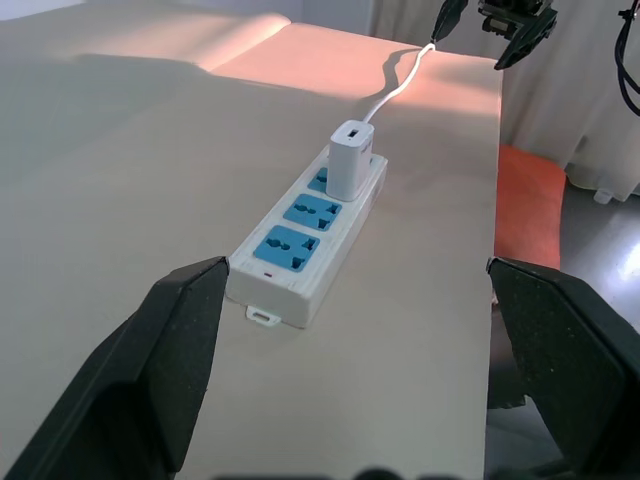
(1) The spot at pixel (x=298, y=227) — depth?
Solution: 27.9 cm
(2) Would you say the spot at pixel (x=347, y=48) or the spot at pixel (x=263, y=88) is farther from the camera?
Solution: the spot at pixel (x=347, y=48)
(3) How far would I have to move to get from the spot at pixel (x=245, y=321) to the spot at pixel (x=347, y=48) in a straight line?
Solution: 60.4 cm
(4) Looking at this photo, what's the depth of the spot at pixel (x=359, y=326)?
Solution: 26.5 cm
